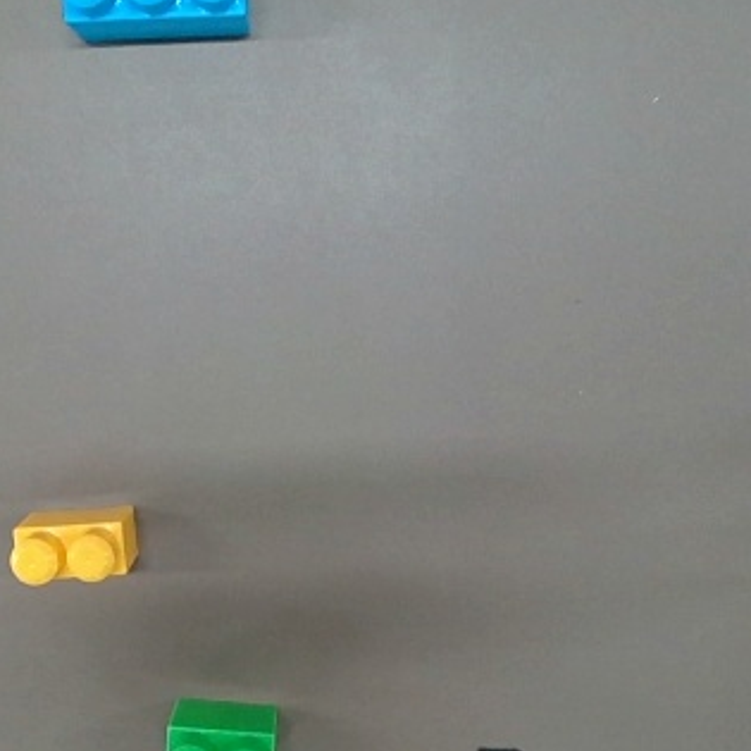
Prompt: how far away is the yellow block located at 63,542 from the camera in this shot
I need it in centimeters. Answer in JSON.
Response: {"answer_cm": 52.1}

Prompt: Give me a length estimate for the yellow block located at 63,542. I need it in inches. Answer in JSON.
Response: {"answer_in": 2.7}

